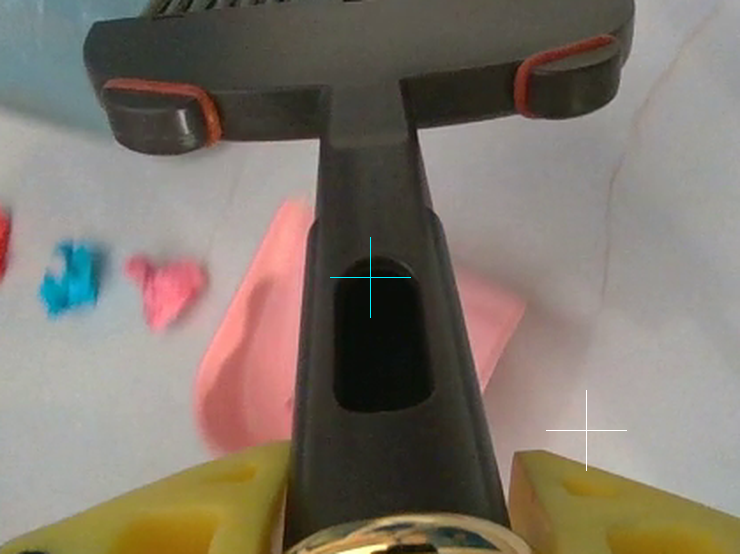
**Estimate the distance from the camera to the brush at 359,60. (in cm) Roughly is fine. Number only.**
15

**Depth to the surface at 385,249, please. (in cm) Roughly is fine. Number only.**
10

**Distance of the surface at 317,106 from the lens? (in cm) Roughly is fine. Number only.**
15

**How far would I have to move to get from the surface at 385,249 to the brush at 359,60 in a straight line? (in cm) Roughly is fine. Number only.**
7

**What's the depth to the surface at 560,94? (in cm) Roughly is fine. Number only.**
15

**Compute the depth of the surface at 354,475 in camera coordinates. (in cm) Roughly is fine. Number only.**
8

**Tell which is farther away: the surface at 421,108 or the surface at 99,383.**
surface at 99,383

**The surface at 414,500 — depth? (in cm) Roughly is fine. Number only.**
7

